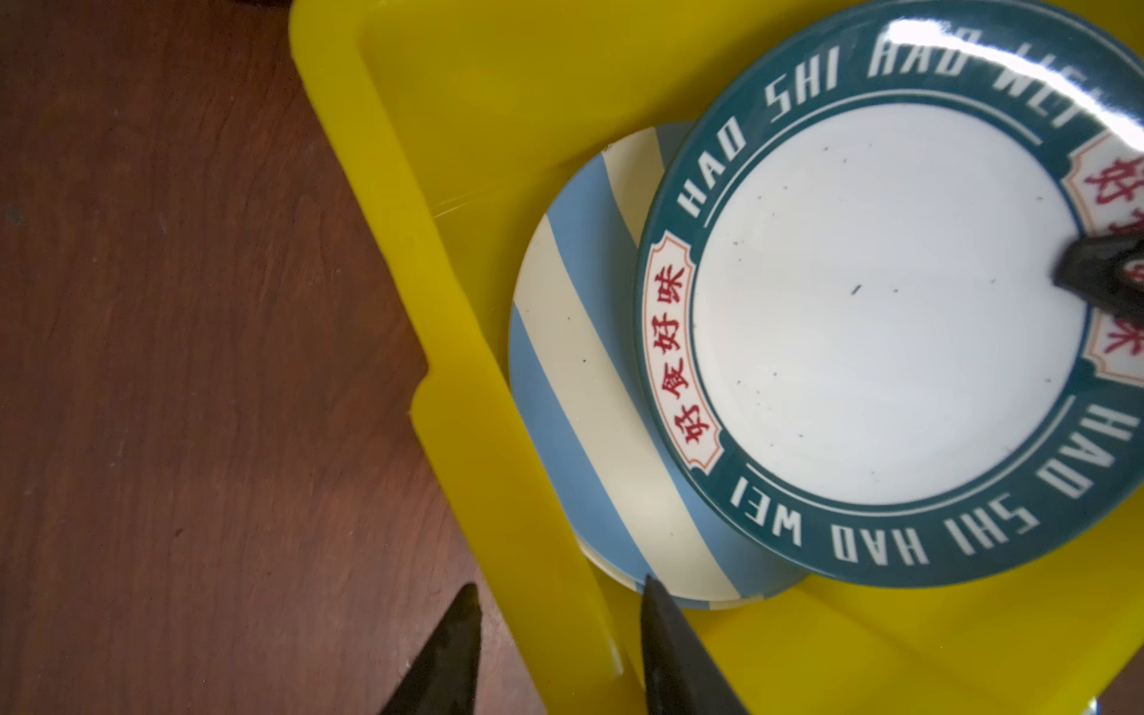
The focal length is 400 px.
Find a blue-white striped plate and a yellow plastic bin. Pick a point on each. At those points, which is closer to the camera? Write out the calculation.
Blue-white striped plate: at (588, 397), depth ≈ 16.6 cm
Yellow plastic bin: at (420, 260), depth ≈ 8.1 cm
Depths: 8.1 < 16.6
Closer to the camera: yellow plastic bin
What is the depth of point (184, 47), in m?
0.158
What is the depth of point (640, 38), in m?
0.130
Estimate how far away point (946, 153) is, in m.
0.154
